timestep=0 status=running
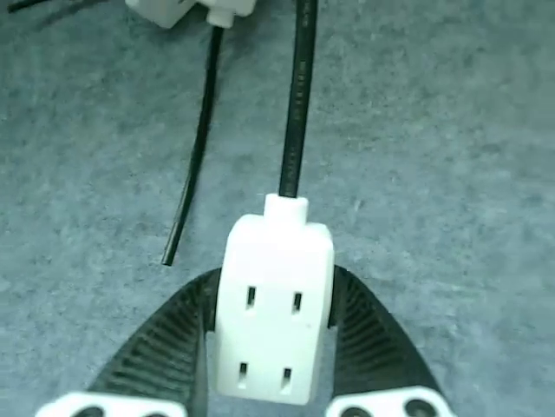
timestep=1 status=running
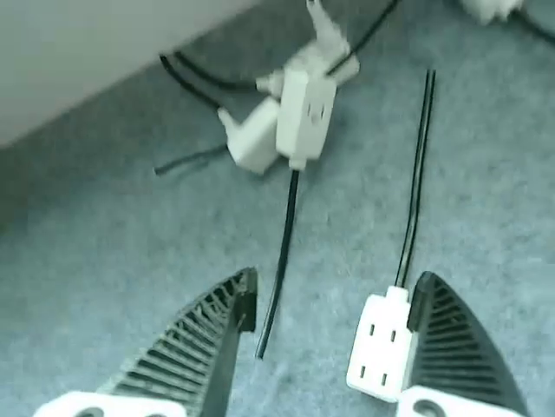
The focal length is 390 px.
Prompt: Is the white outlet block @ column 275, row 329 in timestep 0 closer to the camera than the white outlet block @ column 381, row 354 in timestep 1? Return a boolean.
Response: True

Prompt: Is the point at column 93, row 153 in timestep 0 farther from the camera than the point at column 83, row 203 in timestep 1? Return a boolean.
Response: False

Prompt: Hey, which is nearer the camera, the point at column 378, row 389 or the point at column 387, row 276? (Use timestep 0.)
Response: point at column 378, row 389

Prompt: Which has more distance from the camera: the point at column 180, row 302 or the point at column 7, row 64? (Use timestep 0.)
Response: point at column 7, row 64

